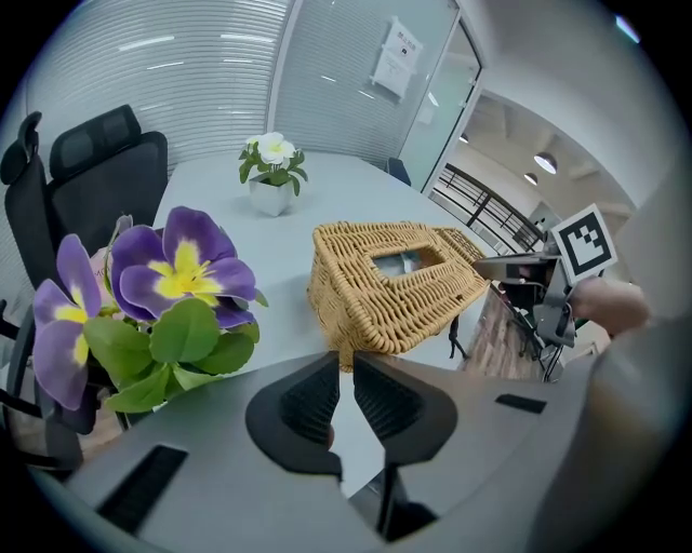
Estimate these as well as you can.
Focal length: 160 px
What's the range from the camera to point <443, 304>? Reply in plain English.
The camera is separated from point <443, 304> by 12.7 cm.

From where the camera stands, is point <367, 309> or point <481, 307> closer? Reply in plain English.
Depth-wise, of point <367, 309> and point <481, 307>, the nearer is point <367, 309>.

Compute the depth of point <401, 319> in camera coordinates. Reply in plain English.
Relative to the camera, point <401, 319> sits at a depth of 10.8 cm.

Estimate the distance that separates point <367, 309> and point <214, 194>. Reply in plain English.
Measured point to point, point <367, 309> and point <214, 194> are 44.2 cm apart.

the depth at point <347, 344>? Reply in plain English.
Point <347, 344> has a depth from the camera of 13.8 cm.

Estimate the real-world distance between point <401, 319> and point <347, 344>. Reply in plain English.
Point <401, 319> and point <347, 344> are 5.7 cm apart.

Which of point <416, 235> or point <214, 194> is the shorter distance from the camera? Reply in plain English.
Point <416, 235> and point <214, 194> differ in depth, and the closer of them is point <416, 235>.

